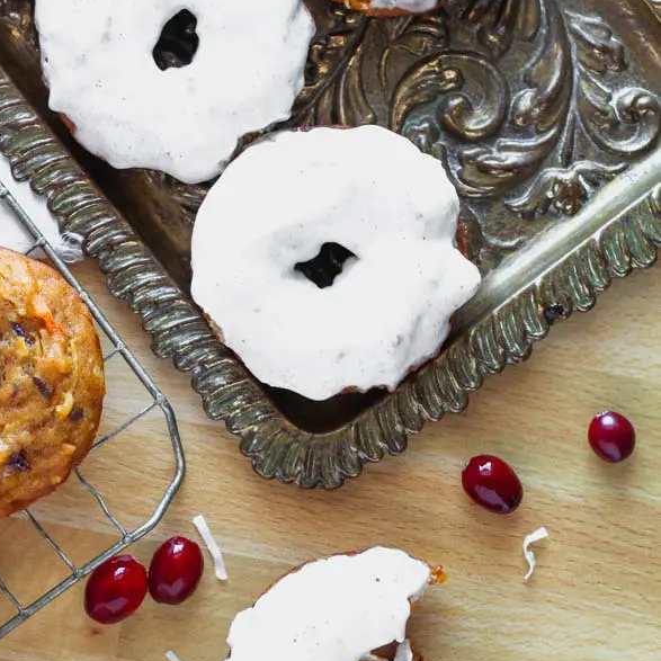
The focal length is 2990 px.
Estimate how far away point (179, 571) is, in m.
0.908
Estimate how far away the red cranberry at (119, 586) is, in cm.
90.8
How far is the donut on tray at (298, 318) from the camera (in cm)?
88.1
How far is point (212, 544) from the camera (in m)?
0.915
